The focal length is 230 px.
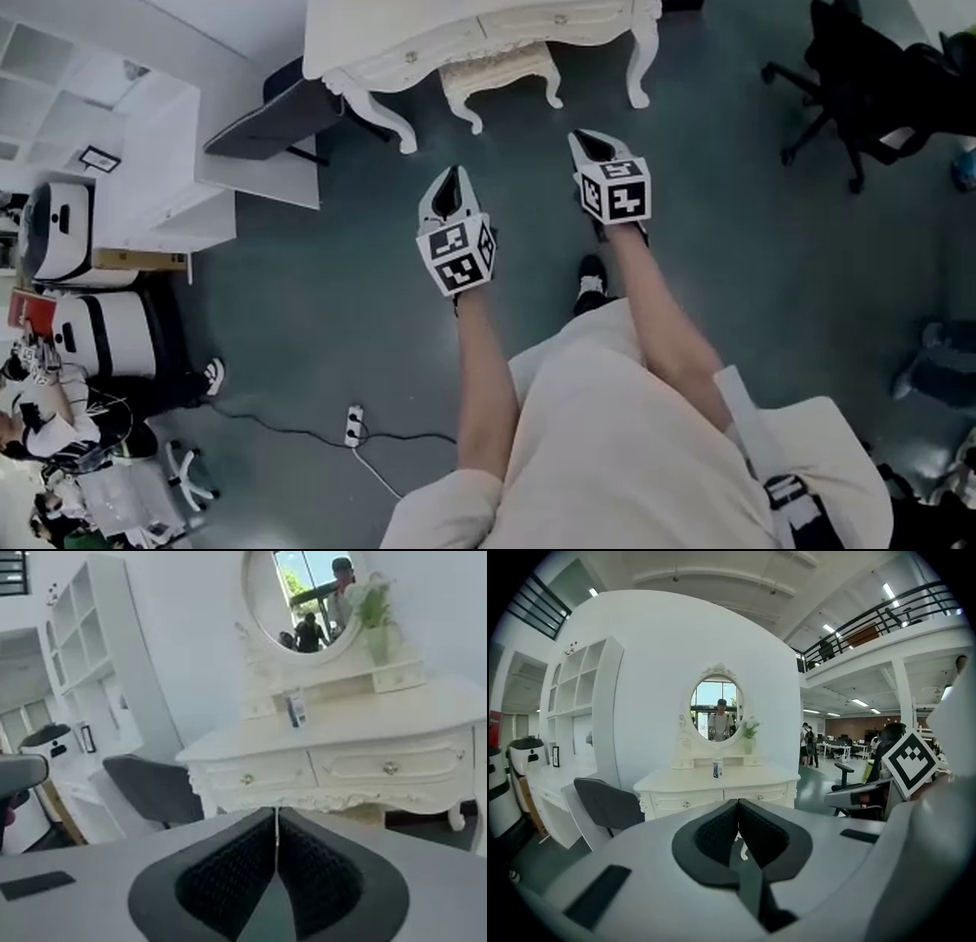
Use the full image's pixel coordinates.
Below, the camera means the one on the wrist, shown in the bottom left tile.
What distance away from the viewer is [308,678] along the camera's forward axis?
84.5cm

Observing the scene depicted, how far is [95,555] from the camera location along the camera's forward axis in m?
0.952

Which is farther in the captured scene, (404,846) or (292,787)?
(292,787)

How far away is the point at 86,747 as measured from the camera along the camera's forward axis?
1.660 metres

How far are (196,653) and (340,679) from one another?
29.37 inches

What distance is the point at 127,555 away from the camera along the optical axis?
3.546 ft

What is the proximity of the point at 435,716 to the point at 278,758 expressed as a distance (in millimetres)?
410

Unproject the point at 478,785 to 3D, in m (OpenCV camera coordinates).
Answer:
(0.561, 0.132, 0.398)

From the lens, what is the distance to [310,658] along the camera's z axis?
2.709ft

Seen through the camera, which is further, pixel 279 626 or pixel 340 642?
pixel 279 626

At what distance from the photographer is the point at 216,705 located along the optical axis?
1.197 meters

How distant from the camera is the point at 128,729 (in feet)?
5.534

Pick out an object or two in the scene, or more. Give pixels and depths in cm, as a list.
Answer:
- stool (366, 816): 74.0 cm
- table (346, 736): 50.5 cm

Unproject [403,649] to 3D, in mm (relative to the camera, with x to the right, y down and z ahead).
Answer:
(557, -321, 626)

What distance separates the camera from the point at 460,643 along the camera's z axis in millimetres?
536

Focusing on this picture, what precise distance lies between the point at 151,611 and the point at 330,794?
131.0cm

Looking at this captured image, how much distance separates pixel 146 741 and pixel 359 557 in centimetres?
137.0

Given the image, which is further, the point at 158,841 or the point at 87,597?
the point at 87,597
